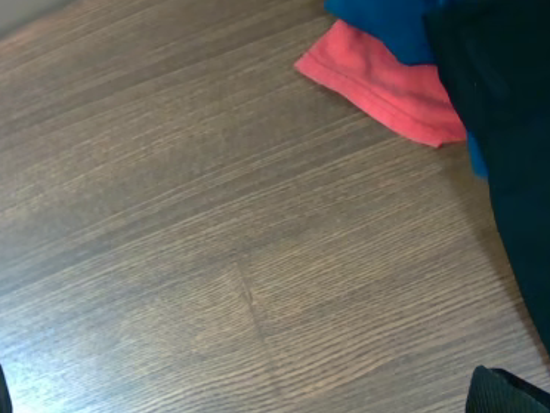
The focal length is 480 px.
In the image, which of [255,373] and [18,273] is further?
[18,273]

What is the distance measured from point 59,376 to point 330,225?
0.716 ft

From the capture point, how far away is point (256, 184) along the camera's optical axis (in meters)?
0.353

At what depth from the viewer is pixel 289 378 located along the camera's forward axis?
0.311m

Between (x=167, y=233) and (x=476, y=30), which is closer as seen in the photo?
(x=476, y=30)

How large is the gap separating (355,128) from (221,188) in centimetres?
10.8

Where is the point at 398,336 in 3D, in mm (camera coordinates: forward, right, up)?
(311, 79, -84)

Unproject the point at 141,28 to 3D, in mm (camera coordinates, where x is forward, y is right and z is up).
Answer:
(406, -115, 152)

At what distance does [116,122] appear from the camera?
1.255 feet

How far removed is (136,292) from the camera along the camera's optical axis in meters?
0.339

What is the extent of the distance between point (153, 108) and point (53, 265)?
0.473 feet

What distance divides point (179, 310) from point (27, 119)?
8.40 inches

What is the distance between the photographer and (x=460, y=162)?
13.40 inches

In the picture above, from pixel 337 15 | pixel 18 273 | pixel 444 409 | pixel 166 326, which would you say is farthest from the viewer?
pixel 337 15

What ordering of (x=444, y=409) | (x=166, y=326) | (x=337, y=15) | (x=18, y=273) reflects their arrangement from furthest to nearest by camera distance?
(x=337, y=15) > (x=18, y=273) > (x=166, y=326) > (x=444, y=409)

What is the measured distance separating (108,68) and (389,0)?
0.753 feet

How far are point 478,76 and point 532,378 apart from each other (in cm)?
18.8

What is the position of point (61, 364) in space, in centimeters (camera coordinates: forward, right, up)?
(33.0, -15.2, -11.2)

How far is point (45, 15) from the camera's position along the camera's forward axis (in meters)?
0.419

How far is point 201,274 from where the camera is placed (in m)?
0.338

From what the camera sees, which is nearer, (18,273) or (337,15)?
(18,273)

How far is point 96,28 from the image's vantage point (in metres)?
0.412

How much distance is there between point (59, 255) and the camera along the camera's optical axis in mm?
355
